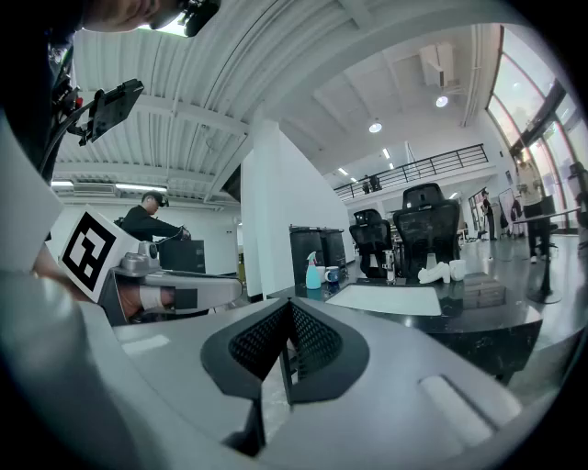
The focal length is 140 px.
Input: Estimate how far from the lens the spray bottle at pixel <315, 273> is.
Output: Estimated at 74.9 centimeters.
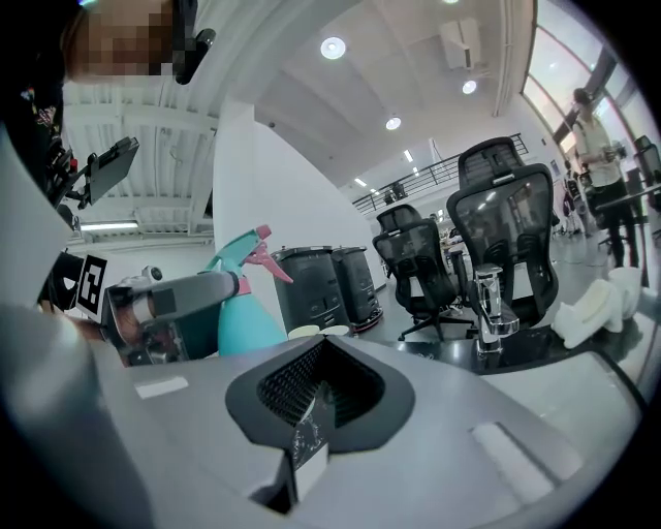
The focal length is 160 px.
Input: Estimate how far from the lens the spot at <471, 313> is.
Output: Estimated at 116.5 centimeters.
